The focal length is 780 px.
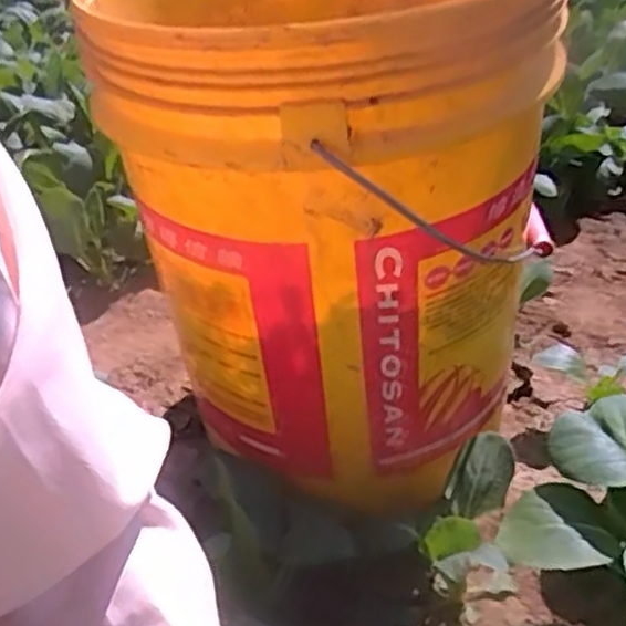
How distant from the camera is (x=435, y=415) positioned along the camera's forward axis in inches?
20.86

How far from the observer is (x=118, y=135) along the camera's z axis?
0.431 m

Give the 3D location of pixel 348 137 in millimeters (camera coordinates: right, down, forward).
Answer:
(17, -85, 377)

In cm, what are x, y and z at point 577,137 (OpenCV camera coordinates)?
(30.6, -20.3, 90.2)

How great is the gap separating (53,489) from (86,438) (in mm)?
18

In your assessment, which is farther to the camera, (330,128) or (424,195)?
(424,195)

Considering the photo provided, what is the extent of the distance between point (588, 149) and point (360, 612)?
641 millimetres

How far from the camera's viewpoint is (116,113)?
41.6 centimetres

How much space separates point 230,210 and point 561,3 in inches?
8.53

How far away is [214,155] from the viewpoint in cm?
39.4

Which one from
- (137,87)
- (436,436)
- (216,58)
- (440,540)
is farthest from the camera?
(436,436)

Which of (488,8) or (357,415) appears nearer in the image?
(488,8)

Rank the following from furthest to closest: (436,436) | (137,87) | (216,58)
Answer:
(436,436) > (137,87) > (216,58)

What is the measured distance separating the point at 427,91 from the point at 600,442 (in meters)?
0.239

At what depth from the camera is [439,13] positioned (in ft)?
1.149

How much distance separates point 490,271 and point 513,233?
0.031 meters

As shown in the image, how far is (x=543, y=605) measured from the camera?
0.521 m

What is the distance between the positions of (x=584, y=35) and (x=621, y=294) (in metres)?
0.619

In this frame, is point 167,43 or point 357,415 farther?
point 357,415

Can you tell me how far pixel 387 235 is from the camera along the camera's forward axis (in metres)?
0.423

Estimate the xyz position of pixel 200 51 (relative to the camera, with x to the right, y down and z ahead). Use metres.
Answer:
(-0.052, -0.122, 0.358)

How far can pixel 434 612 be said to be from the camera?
20.48 inches

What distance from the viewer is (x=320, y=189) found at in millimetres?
394
